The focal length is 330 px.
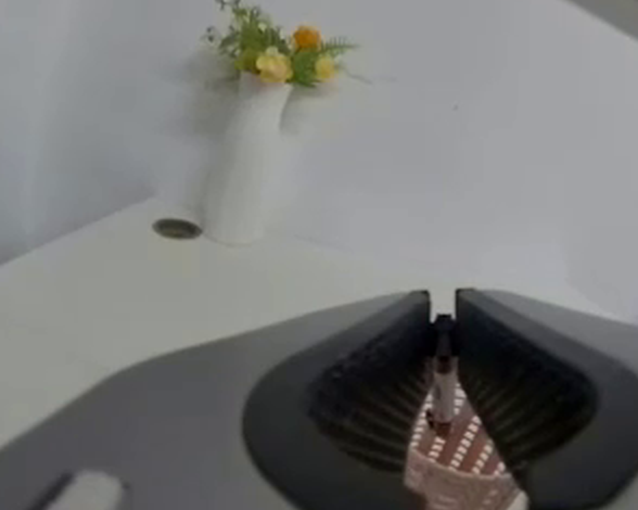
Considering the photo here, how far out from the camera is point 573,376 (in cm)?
5.9

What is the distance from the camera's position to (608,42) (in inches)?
14.54

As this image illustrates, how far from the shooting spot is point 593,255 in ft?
1.80

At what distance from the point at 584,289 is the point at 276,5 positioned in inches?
32.61

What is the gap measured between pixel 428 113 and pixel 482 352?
1.532ft

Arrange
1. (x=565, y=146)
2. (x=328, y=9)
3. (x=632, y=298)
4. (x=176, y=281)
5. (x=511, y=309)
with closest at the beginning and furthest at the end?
1. (x=511, y=309)
2. (x=176, y=281)
3. (x=328, y=9)
4. (x=565, y=146)
5. (x=632, y=298)

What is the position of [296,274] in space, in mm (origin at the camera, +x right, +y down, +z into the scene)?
(-30, 26, 463)

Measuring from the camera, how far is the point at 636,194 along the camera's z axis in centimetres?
48.8

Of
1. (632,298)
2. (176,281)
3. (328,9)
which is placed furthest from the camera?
(632,298)

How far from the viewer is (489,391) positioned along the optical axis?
0.331 feet

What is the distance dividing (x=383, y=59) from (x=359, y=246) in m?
0.32

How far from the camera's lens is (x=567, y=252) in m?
0.55

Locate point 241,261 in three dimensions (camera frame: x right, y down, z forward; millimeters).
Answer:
(-101, 10, 461)

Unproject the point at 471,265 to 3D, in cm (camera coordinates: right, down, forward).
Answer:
(27.2, 3.2, 57.1)

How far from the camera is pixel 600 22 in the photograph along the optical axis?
0.36 m

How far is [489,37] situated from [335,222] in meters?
0.42

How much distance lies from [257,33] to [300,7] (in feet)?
0.37

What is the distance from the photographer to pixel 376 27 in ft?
1.40

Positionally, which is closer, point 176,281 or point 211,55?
point 176,281

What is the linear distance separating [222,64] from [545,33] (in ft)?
1.88

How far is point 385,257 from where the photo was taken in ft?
1.88

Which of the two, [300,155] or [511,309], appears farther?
[300,155]
